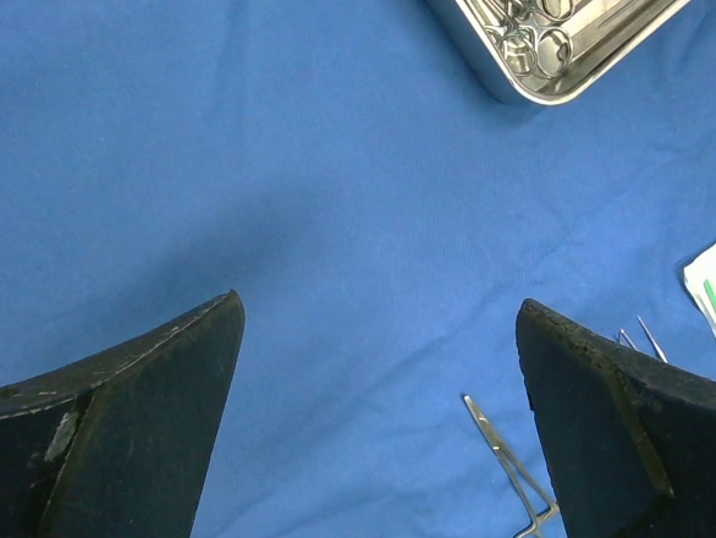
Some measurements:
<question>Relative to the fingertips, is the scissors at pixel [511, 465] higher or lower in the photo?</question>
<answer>lower</answer>
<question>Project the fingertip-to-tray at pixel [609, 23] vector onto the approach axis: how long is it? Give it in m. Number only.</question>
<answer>0.23</answer>
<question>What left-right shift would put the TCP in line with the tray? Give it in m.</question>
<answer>0.15 to the right</answer>
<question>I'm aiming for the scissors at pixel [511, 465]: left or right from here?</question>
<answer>right</answer>
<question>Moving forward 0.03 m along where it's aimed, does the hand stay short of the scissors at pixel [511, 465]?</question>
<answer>no</answer>
